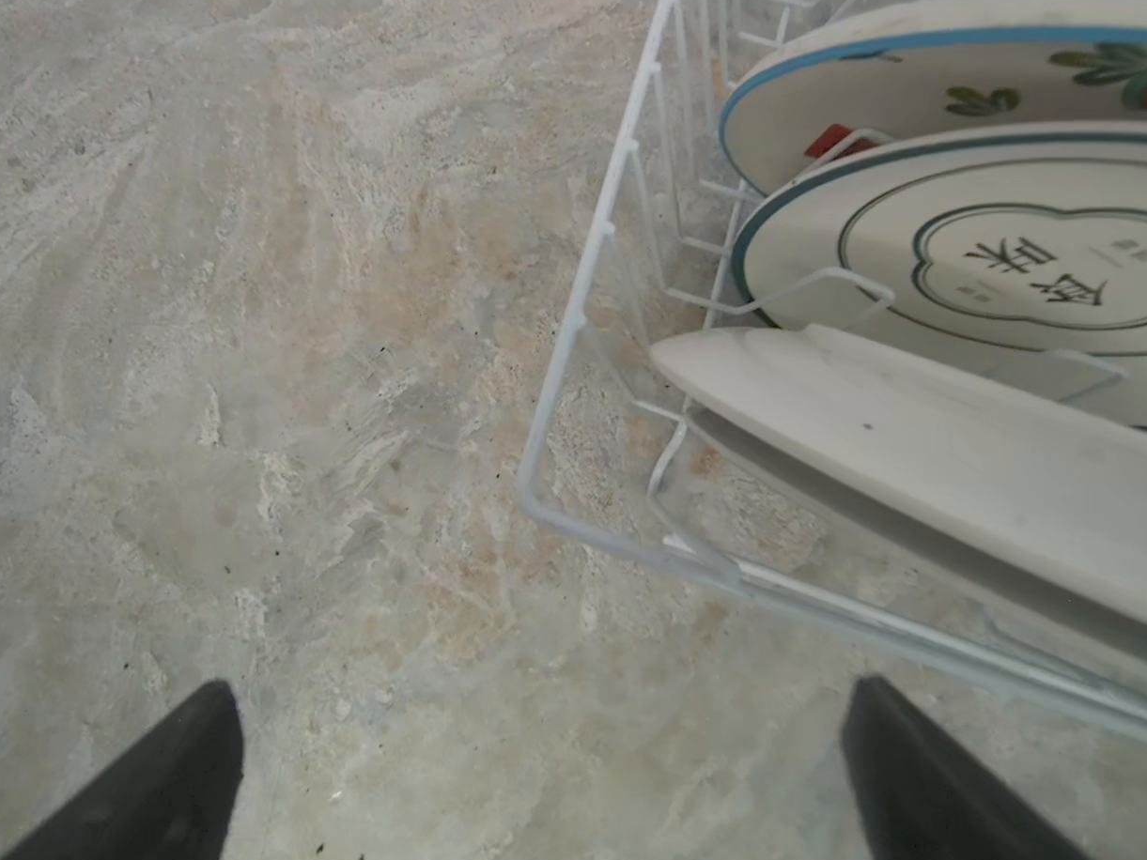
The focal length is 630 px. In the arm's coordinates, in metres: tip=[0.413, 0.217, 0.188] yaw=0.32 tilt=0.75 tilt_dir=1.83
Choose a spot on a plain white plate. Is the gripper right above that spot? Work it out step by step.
Plain white plate: pixel (1009, 476)
Spot straight below the gripper: (512, 614)
Offset right in the picture ≈ 0.092 m
Offset up in the picture ≈ 0.035 m
Picture right, in the arm's axes = (cos(yaw), sin(yaw)) = (cos(0.32), sin(0.32)) = (0.949, 0.315)
Picture up, in the arm's axes = (-sin(yaw), cos(yaw)) = (-0.315, 0.949)
Move = offset right × picture right + offset up × picture up = 0.092 × (0.949, 0.315) + 0.035 × (-0.315, 0.949) = (0.076, 0.062) m
Target = tip + move = (0.413, 0.217) + (0.076, 0.062) = (0.489, 0.279) m
Distance to move = √(0.076² + 0.062²) = 0.098 m
Lined up (within 0.02 m)? 0.098 ≥ 0.02, so no
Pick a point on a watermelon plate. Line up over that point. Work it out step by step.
Watermelon plate: pixel (1059, 84)
Spot straight below the gripper: (512, 614)
Offset right in the picture ≈ 0.133 m
Offset up in the picture ≈ 0.128 m
Picture right, in the arm's axes = (cos(yaw), sin(yaw)) = (cos(0.32), sin(0.32)) = (0.949, 0.315)
Picture up, in the arm's axes = (-sin(yaw), cos(yaw)) = (-0.315, 0.949)
Move = offset right × picture right + offset up × picture up = 0.133 × (0.949, 0.315) + 0.128 × (-0.315, 0.949) = (0.086, 0.163) m
Target = tip + move = (0.413, 0.217) + (0.086, 0.163) = (0.499, 0.380) m
Distance to move = √(0.086² + 0.163²) = 0.184 m
Lined up already (within 0.02 m)? 0.184 ≥ 0.02, so no
